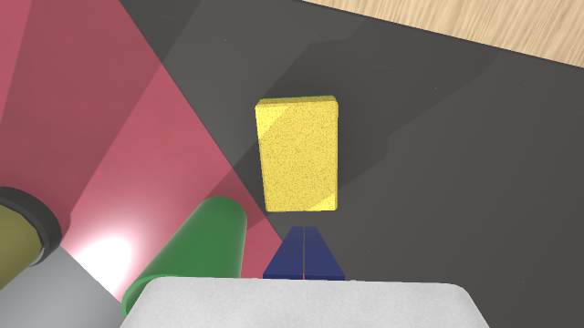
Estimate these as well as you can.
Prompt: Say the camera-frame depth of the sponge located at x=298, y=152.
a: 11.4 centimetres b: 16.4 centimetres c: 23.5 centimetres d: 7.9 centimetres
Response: c: 23.5 centimetres

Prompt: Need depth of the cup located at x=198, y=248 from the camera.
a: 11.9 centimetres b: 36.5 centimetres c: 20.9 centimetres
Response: c: 20.9 centimetres

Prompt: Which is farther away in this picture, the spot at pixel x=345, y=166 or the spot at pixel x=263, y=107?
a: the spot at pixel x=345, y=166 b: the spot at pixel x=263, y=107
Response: a: the spot at pixel x=345, y=166

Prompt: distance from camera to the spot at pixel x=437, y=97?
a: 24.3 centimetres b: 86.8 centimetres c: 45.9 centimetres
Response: a: 24.3 centimetres

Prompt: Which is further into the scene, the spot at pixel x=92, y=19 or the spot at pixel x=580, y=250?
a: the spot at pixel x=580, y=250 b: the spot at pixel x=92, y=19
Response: a: the spot at pixel x=580, y=250

